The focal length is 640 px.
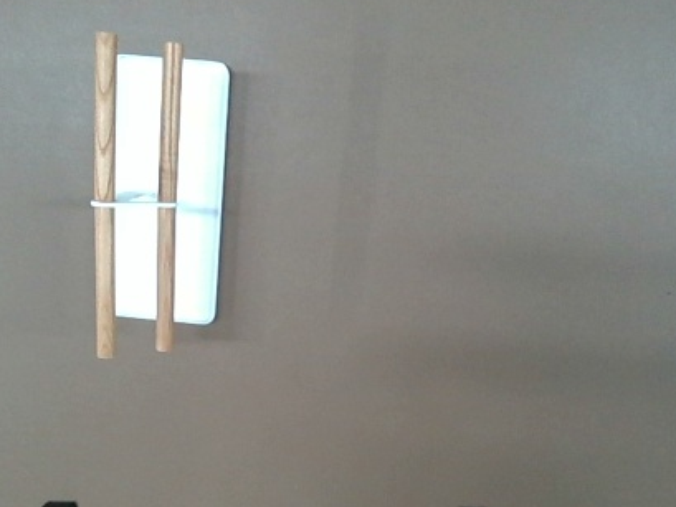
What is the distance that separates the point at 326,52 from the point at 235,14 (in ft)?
0.280

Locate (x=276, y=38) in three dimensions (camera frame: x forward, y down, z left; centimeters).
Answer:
(57.2, -18.7, 5.4)

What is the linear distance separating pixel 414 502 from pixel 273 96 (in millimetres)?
418

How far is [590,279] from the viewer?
0.603 meters

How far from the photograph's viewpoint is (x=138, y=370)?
0.615m

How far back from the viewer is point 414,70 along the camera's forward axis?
576 mm

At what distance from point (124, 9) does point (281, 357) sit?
1.130 ft

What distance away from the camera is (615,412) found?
62.1cm

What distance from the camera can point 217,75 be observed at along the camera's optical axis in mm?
569

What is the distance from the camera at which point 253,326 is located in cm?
60.9

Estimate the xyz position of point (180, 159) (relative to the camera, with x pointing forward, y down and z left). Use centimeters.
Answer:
(58.0, -8.4, 14.2)

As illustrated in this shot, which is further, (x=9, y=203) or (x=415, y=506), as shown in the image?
(x=415, y=506)

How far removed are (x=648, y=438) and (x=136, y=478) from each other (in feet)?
1.684

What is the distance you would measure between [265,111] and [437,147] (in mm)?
157

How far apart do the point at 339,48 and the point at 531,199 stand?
0.217 metres

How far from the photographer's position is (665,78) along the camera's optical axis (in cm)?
57.7

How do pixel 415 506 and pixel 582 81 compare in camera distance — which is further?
pixel 415 506

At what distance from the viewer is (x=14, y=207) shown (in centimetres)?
59.2

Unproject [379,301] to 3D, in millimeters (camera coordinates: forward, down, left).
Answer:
(606, 46, -38)

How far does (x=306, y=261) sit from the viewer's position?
0.600m
